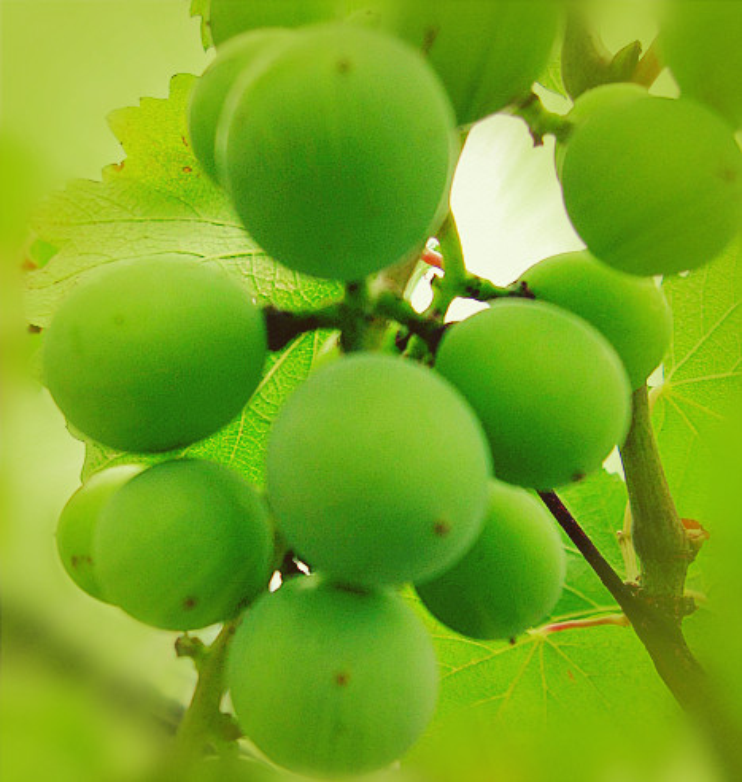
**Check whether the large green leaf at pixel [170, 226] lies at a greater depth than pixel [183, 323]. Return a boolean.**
true

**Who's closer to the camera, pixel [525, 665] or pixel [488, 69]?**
pixel [488, 69]

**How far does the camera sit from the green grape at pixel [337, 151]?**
about 0.095 metres

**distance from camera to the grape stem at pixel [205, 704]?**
about 0.111 metres

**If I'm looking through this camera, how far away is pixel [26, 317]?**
about 0.160 metres

